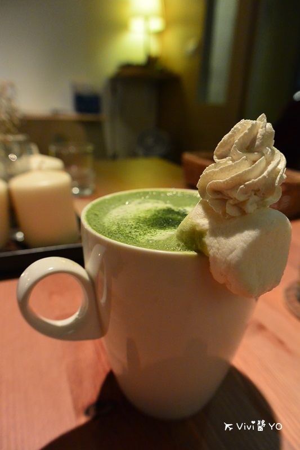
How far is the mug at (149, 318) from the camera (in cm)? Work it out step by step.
Edges: (31, 264), (210, 399)
Physical span ≈ 12.5 cm
Span in the image = √((210 − 31)² + (399 − 264)²) = 224 px
Focal length ≈ 340 px
Depth = focal length × physical span ÷ span in the image = 340 × 12.5 ÷ 224 = 19.0 cm
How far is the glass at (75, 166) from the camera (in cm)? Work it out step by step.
Edges: (75, 143), (75, 196)
Physical span ≈ 9.5 cm
Span in the image = 196 − 143 = 53 px
Depth = focal length × physical span ÷ span in the image = 340 × 9.5 ÷ 53 = 60.9 cm
